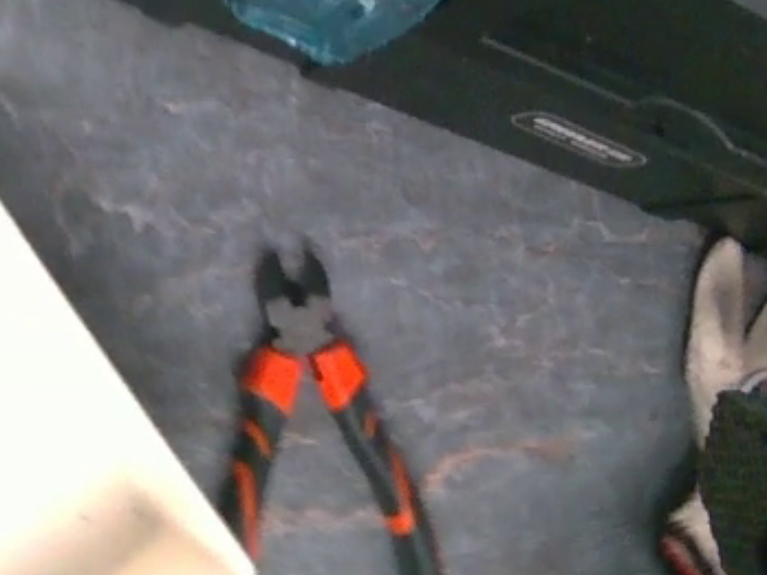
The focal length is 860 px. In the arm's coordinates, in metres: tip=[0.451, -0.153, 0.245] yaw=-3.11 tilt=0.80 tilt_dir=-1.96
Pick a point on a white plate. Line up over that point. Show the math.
White plate: pixel (53, 562)
Going straight down, the gripper lands at: (62, 438)
Gap right in the picture: about 0.001 m
Gap up in the picture: about -0.041 m
Picture right, in the arm's axes = (cos(yaw), sin(yaw)) = (cos(-3.11), sin(-3.11)) = (-1.000, -0.032)
Picture up, in the arm's axes = (-sin(yaw), cos(yaw)) = (0.032, -1.000)
Move = gap right * picture right + gap up * picture up = 0.001 * (-1.000, -0.032) + (-0.041) * (0.032, -1.000) = (-0.002, 0.041) m
Target = tip + move = (0.451, -0.153) + (-0.002, 0.041) = (0.449, -0.112) m
Distance to move = sqrt((-0.002)^2 + 0.041^2) = 0.041 m
Lined up already (within 0.02 m)? 0.041 >= 0.02, so no
